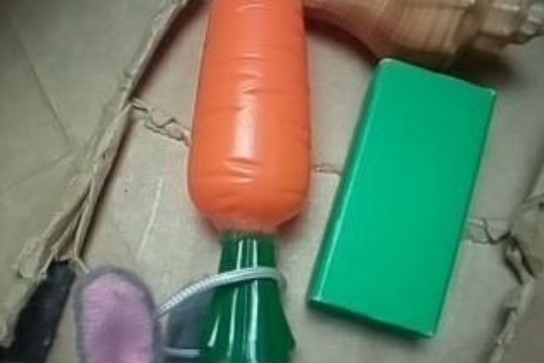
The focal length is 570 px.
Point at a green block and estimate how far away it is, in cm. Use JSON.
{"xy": [384, 268], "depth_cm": 13.1}
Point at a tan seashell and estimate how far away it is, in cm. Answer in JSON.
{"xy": [448, 9], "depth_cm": 12.9}
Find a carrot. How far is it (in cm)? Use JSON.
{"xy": [253, 116], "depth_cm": 12.9}
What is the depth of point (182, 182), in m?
0.153
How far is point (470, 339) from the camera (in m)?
0.141
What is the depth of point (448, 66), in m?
0.140
